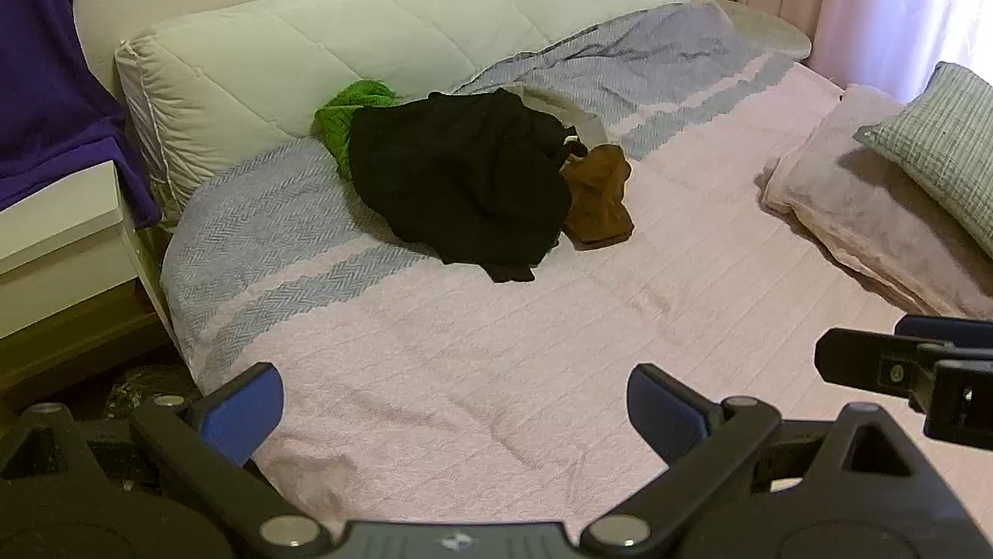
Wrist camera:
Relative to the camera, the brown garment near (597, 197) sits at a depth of 84.5 centimeters.
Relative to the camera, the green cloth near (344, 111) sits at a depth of 94.3 centimeters.
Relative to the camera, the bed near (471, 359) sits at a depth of 68.3 centimeters.
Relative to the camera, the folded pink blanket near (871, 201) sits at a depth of 74.9 centimeters.
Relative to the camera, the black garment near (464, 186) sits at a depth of 81.6 centimeters.
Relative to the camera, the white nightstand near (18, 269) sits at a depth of 65.8 centimeters.
